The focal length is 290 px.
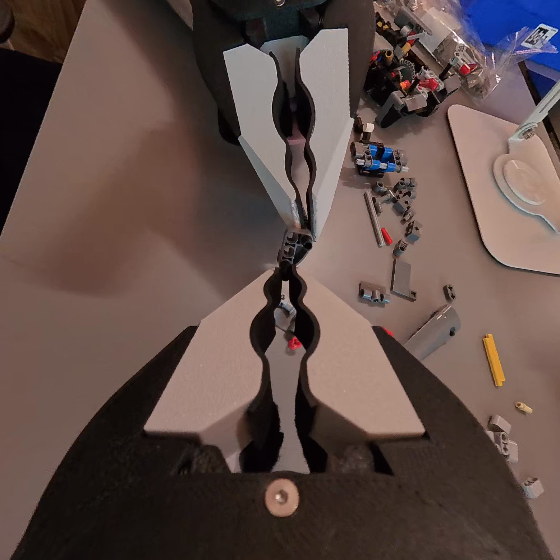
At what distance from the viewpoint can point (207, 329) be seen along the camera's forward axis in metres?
0.09

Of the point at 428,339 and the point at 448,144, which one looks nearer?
the point at 428,339

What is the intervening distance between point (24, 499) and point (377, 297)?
0.23 meters

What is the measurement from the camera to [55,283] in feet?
0.56

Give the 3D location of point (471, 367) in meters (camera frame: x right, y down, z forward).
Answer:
(0.159, 0.074, 0.232)

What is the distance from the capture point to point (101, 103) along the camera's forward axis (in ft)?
0.75

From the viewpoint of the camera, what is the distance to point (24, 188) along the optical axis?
0.19 metres

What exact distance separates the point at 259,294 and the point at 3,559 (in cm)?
16.3

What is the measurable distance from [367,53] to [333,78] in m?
0.02

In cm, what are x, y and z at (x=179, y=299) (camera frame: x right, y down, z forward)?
(-6.5, 1.4, 18.8)

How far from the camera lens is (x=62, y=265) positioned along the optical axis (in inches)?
6.95

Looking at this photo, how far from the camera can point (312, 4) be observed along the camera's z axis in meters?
0.15

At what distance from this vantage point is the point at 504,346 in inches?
9.89

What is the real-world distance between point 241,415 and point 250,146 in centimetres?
13.6

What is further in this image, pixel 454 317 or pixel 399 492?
pixel 454 317

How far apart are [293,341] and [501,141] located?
1.302 feet

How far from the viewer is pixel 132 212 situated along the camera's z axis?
202 mm

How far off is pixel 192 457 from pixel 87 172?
8.45 inches

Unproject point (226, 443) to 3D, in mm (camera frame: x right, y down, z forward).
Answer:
(-12, 38, 65)

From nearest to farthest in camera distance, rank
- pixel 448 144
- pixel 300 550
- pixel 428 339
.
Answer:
pixel 300 550 < pixel 428 339 < pixel 448 144

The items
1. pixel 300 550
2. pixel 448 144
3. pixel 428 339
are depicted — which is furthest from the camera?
pixel 448 144

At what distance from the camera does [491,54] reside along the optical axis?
0.41m

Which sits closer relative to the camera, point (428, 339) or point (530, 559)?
point (530, 559)
